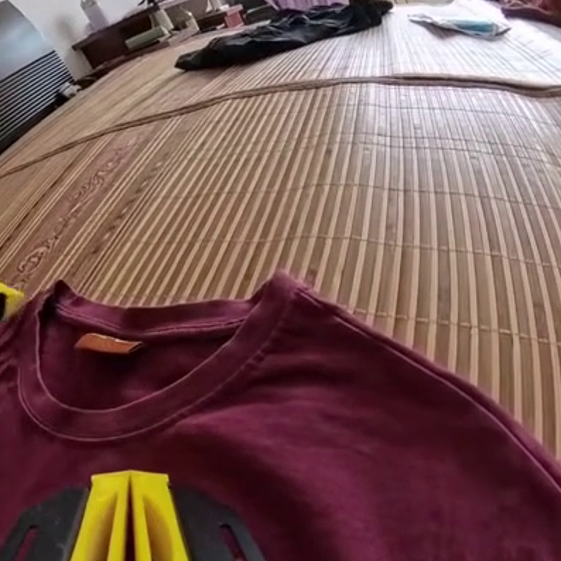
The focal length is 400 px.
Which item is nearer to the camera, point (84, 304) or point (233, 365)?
point (233, 365)

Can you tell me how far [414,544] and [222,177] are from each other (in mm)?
398

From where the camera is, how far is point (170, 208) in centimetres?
43.4

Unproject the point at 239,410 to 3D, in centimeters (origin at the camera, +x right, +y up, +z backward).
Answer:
(-2.1, -7.2, -21.7)

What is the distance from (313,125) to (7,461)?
50.3 centimetres

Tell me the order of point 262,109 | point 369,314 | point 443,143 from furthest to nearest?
point 262,109 → point 443,143 → point 369,314

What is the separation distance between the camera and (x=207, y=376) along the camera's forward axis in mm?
238

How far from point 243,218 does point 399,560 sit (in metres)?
0.303

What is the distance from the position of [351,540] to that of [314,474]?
0.122ft

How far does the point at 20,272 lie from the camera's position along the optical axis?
0.435m

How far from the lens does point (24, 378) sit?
0.273 meters

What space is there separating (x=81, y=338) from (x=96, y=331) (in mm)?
15

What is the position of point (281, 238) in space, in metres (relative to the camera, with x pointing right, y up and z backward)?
(0.002, 0.035, -0.345)

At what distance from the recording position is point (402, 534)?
0.158 m

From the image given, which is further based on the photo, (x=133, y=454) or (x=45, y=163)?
(x=45, y=163)

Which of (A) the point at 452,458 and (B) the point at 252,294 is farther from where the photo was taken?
(B) the point at 252,294

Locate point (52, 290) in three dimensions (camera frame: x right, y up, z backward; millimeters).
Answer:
(-217, 1, -350)

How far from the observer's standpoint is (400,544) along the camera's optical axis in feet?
0.508

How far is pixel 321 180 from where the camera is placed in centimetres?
40.6

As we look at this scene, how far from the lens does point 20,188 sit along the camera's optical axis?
72.8 centimetres

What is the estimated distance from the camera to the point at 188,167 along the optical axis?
1.653 ft

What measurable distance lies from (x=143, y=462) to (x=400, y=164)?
14.08 inches

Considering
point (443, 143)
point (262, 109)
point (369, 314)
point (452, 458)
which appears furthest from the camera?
point (262, 109)
